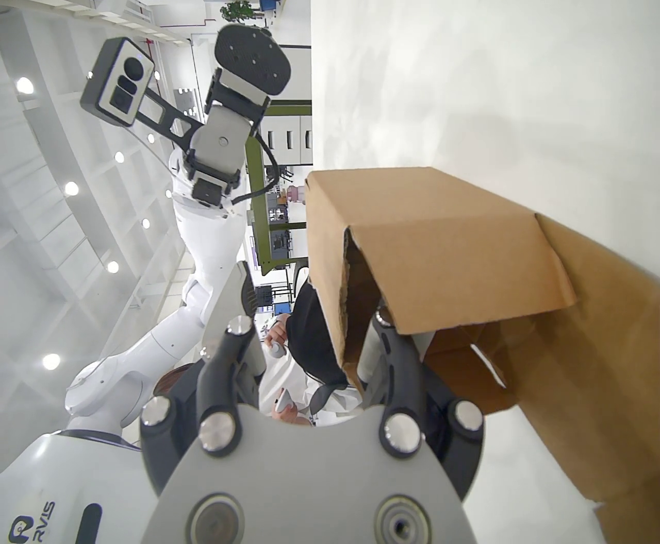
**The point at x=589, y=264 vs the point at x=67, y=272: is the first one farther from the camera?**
no

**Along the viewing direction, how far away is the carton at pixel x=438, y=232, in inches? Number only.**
3

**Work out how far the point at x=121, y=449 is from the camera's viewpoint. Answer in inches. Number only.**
14

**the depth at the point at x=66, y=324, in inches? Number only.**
131

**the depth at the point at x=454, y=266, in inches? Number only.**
3

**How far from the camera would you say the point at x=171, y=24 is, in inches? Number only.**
165

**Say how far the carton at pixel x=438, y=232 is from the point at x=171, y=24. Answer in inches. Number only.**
260

